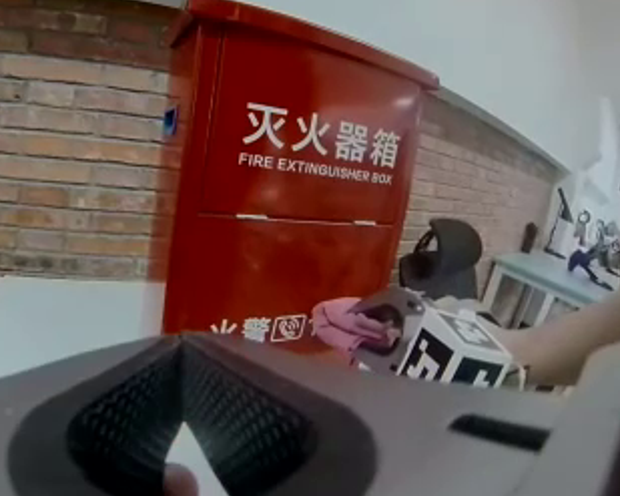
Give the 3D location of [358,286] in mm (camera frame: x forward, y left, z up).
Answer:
(461, -68, -53)

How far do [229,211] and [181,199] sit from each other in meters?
0.054

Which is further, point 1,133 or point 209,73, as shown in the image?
point 1,133

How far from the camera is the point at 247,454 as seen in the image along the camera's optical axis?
8.7 centimetres

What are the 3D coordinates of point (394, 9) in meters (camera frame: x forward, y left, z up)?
(0.754, -0.298, 0.643)

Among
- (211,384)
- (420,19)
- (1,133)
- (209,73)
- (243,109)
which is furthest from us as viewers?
(420,19)

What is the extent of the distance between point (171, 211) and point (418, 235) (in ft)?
4.034

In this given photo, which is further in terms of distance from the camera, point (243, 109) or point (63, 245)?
point (63, 245)

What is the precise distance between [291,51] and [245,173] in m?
0.142

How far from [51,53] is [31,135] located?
19.9cm

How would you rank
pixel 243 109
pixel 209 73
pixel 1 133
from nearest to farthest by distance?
pixel 209 73
pixel 243 109
pixel 1 133

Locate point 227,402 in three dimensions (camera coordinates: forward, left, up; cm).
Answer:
(9.2, 2.2, -4.9)

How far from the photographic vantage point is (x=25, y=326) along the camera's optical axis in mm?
403

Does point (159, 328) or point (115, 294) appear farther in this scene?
point (115, 294)

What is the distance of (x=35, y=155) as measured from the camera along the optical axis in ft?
1.480

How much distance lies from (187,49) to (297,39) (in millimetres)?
121

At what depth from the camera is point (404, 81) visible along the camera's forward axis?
38.6cm

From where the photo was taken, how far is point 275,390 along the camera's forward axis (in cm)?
8.3

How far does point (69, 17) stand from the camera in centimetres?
38.5

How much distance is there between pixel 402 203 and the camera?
45.6cm

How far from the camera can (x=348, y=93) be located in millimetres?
342

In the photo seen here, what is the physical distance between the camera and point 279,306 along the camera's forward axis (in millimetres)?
393

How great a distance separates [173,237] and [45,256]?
1.779 feet
